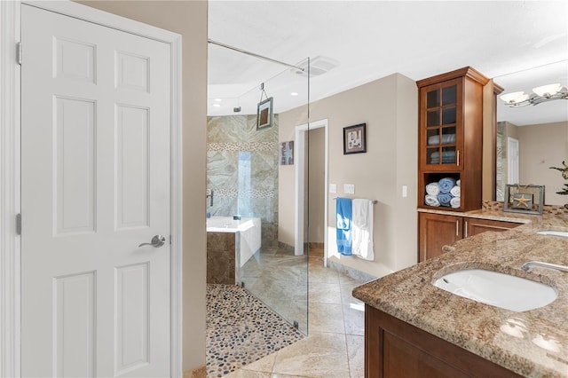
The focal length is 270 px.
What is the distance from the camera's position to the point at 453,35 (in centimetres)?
208

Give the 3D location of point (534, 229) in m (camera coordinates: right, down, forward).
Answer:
(1.65, 0.27, 1.78)

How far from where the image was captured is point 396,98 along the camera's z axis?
2.83 m

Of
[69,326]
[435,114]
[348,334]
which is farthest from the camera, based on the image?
[435,114]

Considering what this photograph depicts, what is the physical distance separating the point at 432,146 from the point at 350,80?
1188 millimetres

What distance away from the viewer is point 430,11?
70.7 inches

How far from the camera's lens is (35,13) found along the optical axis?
3.92 feet

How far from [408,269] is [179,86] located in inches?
58.0

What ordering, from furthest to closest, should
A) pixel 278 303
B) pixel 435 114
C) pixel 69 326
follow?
1. pixel 435 114
2. pixel 278 303
3. pixel 69 326

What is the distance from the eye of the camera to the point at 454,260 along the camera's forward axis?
112 cm

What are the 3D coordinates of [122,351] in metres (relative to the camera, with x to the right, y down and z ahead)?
(-0.85, 0.85, 1.42)

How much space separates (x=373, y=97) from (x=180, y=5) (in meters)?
2.19

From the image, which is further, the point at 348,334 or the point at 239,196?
the point at 239,196

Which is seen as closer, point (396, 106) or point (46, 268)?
point (46, 268)

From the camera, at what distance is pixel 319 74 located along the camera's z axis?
2875 mm

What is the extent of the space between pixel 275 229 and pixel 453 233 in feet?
6.07

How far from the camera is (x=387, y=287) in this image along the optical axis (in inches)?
32.9

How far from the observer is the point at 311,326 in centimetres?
223

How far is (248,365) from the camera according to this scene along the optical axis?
1.77m

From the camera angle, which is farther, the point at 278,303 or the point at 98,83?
the point at 278,303

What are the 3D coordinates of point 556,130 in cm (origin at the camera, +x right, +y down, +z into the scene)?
(238, -51, 235)

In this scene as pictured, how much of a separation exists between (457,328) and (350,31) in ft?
6.75

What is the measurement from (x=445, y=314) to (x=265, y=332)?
1752mm
